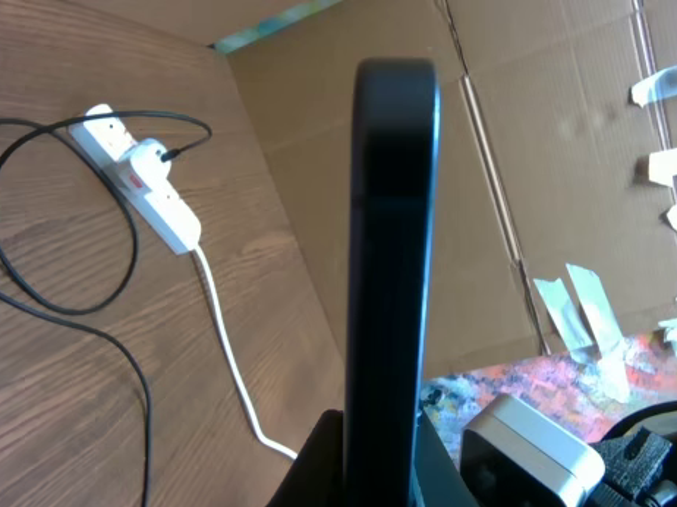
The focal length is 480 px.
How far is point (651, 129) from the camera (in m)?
0.86
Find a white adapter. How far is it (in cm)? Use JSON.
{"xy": [126, 158], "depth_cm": 53.6}
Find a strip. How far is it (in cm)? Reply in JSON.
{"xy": [563, 312], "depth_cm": 98.8}
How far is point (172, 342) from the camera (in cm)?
58.7
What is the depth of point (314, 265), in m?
1.07
